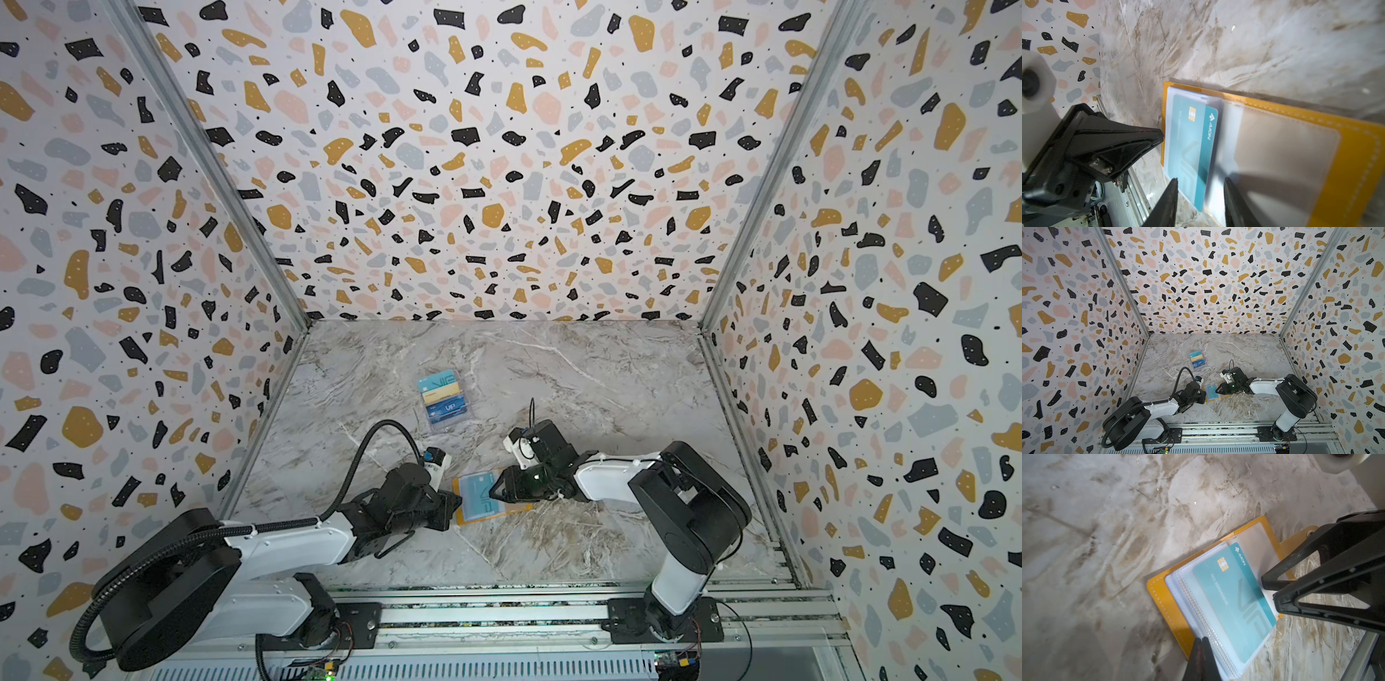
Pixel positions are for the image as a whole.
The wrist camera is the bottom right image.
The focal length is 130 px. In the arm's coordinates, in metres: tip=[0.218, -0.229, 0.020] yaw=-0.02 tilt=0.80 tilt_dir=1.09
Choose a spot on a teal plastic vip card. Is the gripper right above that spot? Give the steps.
Teal plastic vip card: at (1234, 599)
Where the gripper would land: (1193, 643)
Error right in the picture ≈ 0.031 m
Error up in the picture ≈ 0.033 m
Picture right, in the arm's axes = (cos(yaw), sin(yaw)) = (cos(-0.02), sin(-0.02)) = (1.000, -0.020)
Picture up, in the arm's axes = (-sin(yaw), cos(yaw)) = (0.020, 1.000)
Move = error right × picture right + error up × picture up = 0.031 × (1.000, -0.020) + 0.033 × (0.020, 1.000) = (0.032, 0.032) m
Goal = tip + move = (0.218, -0.229) + (0.032, 0.032) = (0.250, -0.197) m
Length of the move = √(0.032² + 0.032²) = 0.045 m
Lined up (within 0.02 m)? 0.045 ≥ 0.02, so no
